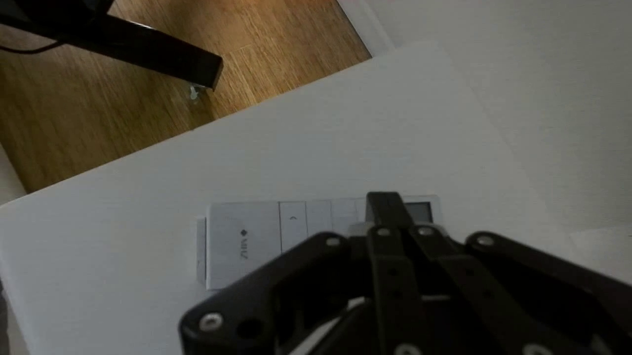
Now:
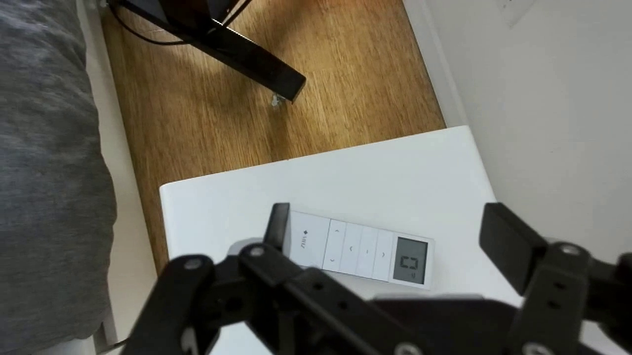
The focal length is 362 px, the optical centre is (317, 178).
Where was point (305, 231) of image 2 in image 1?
[243, 232]
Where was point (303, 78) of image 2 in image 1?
[218, 58]
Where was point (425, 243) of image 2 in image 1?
[427, 204]
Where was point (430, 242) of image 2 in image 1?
[433, 200]
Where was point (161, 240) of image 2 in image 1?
hidden
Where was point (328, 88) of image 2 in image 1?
[252, 68]
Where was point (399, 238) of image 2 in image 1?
hidden
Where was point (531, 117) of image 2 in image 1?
[477, 47]
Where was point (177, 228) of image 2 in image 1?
[24, 280]
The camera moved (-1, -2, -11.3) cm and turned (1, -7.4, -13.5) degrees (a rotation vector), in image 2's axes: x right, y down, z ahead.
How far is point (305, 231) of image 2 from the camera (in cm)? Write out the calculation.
In image 1: (243, 232)
Lens distortion: small
Without the rotation = (243, 232) rotated by (-1, 7.4, 13.5) degrees = (279, 224)
Disparity in x = 279 - 305 = -26 px
Pixels from centre = 279 - 317 = -38 px
Depth = (focal length × move right - pixels from centre × move ahead) / disparity = (362 × (-1) - (-38) × (-11.3)) / (-26) = (-362 - 429.4) / (-26) = -791.4 / (-26) = 30.4 cm
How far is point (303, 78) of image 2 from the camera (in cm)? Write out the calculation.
In image 1: (218, 58)
Lens distortion: small
Without the rotation = (218, 58) rotated by (-1, 7.4, 13.5) degrees = (296, 54)
Disparity in y = 54 - 78 = -24 px
Pixels from centre = 54 - 178 = -124 px
Depth = (focal length × move down - pixels from centre × move ahead) / disparity = (362 × (-2) - (-124) × (-11.3)) / (-24) = (-724 - 1401.2) / (-24) = -2125.2 / (-24) = 88.5 cm
